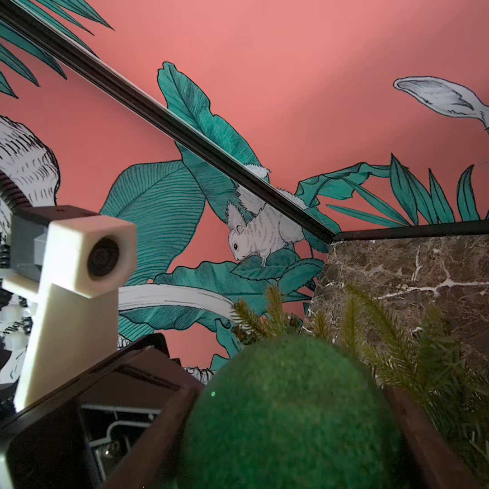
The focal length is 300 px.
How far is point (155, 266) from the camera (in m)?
0.663
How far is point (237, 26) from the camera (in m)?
0.416
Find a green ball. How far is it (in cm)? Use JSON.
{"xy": [291, 424], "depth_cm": 6.6}
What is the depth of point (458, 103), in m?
0.372
